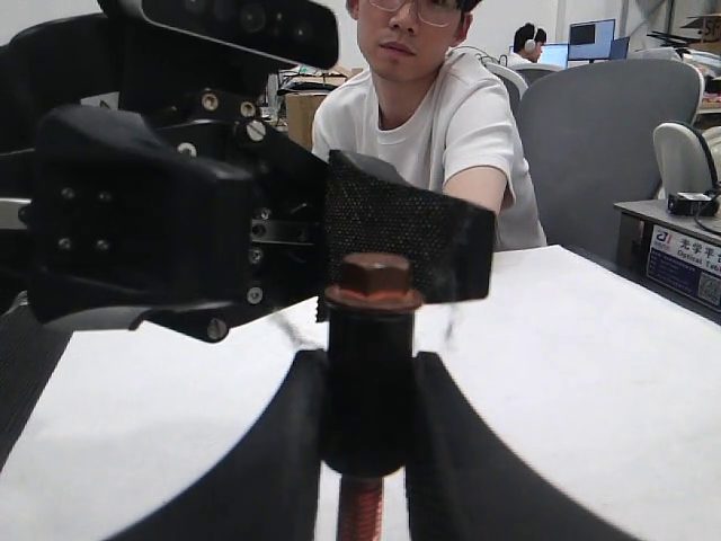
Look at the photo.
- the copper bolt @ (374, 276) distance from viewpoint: 3.8 in.
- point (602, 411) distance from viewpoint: 15.1 in.
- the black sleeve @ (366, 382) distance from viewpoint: 3.9 in.
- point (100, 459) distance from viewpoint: 13.7 in.
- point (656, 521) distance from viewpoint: 11.5 in.
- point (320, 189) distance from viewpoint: 6.9 in.
